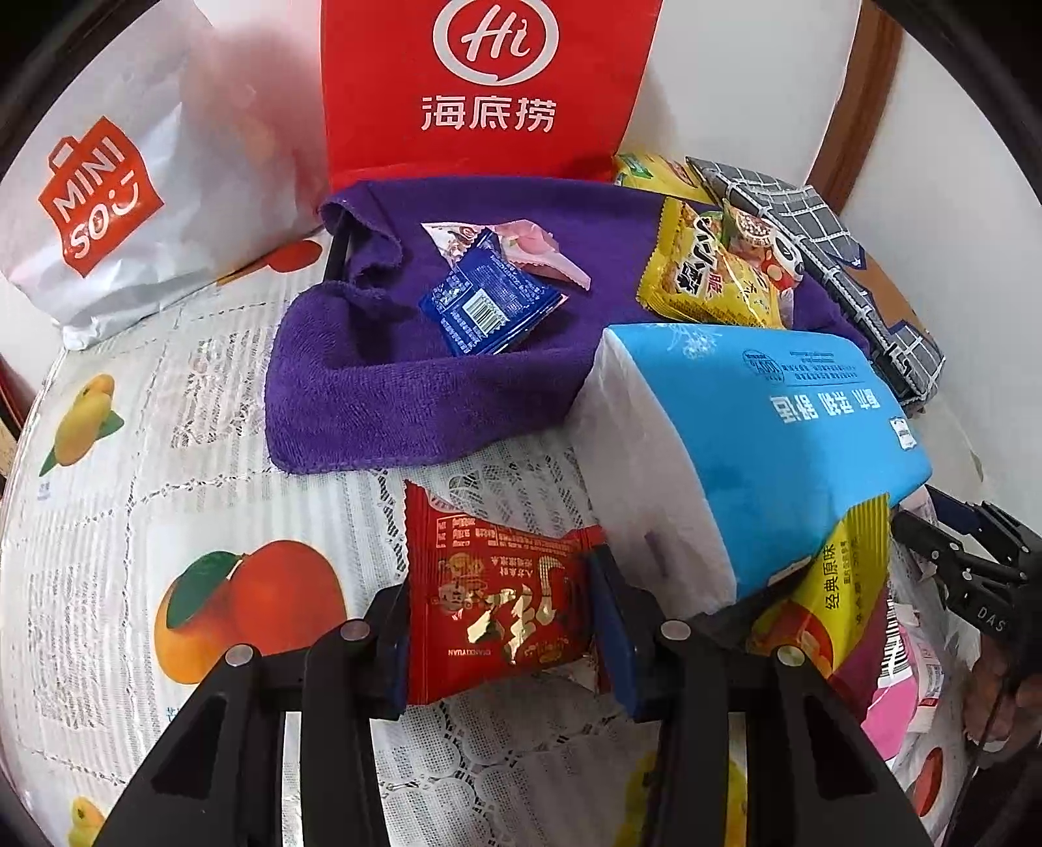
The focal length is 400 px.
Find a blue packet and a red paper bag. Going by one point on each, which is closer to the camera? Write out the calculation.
Blue packet: at (486, 304), depth ≈ 16.3 cm
Red paper bag: at (555, 110), depth ≈ 21.0 cm
Depths: 16.3 < 21.0
Closer to the camera: blue packet
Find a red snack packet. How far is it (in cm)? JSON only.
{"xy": [497, 598], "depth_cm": 9.2}
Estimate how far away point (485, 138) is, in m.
0.222
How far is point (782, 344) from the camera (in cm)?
11.9
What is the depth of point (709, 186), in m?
0.316
